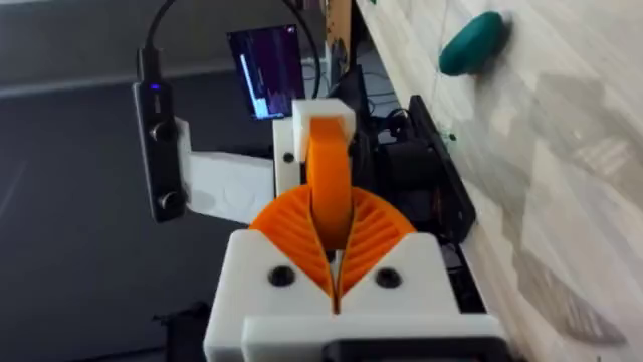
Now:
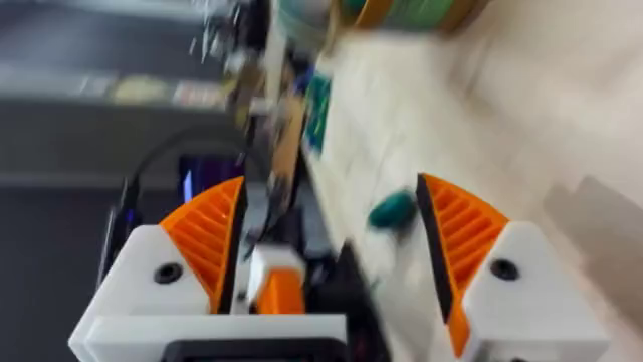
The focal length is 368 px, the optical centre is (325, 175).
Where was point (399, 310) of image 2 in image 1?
[482, 163]
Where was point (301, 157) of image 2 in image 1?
[357, 10]
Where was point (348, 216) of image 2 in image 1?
[413, 69]
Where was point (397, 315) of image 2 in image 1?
[480, 169]
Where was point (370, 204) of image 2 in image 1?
[439, 45]
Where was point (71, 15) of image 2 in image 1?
out of view
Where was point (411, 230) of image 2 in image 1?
[495, 67]
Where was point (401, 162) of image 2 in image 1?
out of view
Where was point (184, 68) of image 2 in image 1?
out of view
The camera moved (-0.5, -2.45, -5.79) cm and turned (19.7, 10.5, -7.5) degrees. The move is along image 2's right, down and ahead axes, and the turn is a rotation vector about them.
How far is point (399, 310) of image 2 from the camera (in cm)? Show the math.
Match in image 1: (482, 163)
Lens distortion: small
With the camera's turn undone = (482, 163) rotated by (-19.7, -10.5, 7.5) degrees = (405, 307)
Shift in x = 405 - 399 = 6 px, too small to triangulate
Depth ≈ 43.0 cm
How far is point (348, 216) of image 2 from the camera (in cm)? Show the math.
Match in image 1: (413, 69)
Lens distortion: small
With the camera's turn undone = (413, 69) rotated by (-19.7, -10.5, 7.5) degrees = (346, 207)
Shift in y = 207 - 216 = -9 px, too small to triangulate
Depth ≈ 62.9 cm
